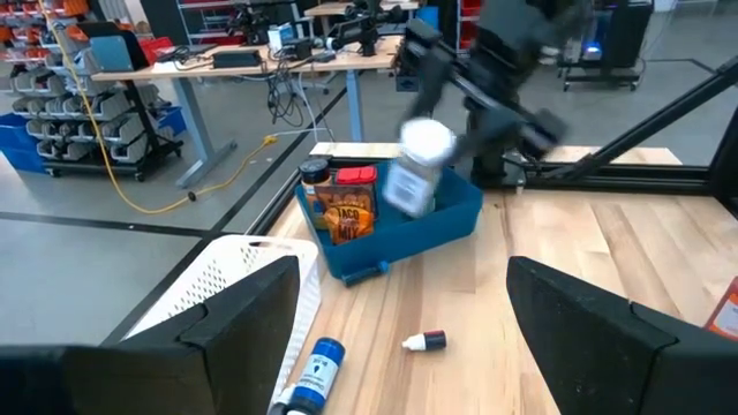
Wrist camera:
Input: Does the point at column 369, row 273 or the point at column 413, row 197 sit farther from the camera?
Output: The point at column 369, row 273
Input: Depth estimate for the point at column 213, row 167, please. (in feet)
Output: 9.2 ft
Input: Say the depth of the point at column 571, row 161. (in feet)
Output: 2.3 ft
Input: depth from camera for the point at column 333, row 68
(in feet)
Output: 6.3 ft
Input: Give me the depth of the point at column 128, row 279. (in feet)
Output: 6.0 ft
Input: Tell me the distance from the viewpoint to the point at column 352, row 58. (in feet)
Output: 6.4 ft
Input: What's the distance between the point at column 369, row 273 and the point at column 333, row 68 in feet?
Output: 5.4 ft
